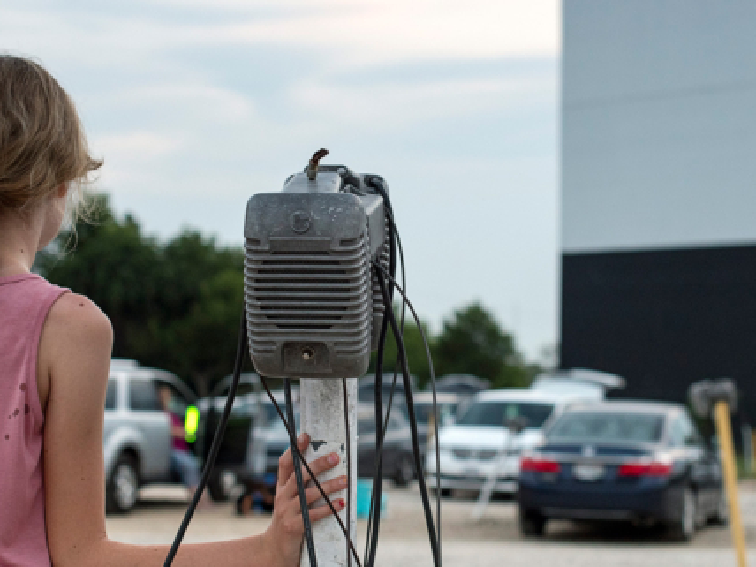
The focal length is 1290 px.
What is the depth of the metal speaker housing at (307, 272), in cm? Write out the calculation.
Edges: (320, 165), (320, 379)
Real span: about 30.9 cm
Apparent span = 379 - 165 = 214 px
Depth = focal length * real span / apparent span = 1290 * 30.9 / 214 = 186.3 cm
